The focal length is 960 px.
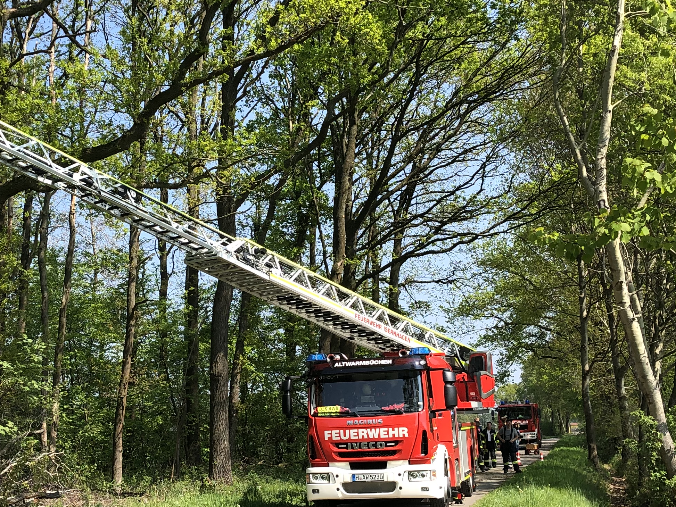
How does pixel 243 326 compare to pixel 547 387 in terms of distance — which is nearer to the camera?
pixel 243 326

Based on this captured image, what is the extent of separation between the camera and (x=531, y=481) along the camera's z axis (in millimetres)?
23585

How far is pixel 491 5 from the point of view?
27.8 meters

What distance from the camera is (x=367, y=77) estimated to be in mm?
24413

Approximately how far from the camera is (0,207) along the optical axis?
17.6 metres

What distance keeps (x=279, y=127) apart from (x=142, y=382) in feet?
30.4

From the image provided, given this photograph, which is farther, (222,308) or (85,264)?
(85,264)

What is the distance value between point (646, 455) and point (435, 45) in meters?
12.5

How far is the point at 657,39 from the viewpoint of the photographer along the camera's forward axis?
11946 mm

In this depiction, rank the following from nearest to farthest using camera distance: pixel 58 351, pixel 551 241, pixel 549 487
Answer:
pixel 551 241 < pixel 549 487 < pixel 58 351

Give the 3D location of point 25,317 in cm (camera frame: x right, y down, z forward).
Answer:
(-933, 192, 2766)

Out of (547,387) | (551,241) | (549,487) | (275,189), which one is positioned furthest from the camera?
(547,387)

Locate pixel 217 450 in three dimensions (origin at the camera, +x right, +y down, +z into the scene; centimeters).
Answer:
(-279, 458, 2186)

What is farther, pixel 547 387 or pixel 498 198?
pixel 547 387

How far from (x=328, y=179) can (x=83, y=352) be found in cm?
1078

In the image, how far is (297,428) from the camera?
111 ft

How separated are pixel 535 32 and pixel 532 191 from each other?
27.4 feet

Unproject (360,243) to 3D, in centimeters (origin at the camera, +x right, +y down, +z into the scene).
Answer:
(71, -31, 3275)

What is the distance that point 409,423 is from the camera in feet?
58.3

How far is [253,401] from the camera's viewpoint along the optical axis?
34.2 m

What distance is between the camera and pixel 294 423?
33.4m

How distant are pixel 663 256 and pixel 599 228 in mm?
13854

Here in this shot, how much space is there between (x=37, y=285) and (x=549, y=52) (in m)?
21.5
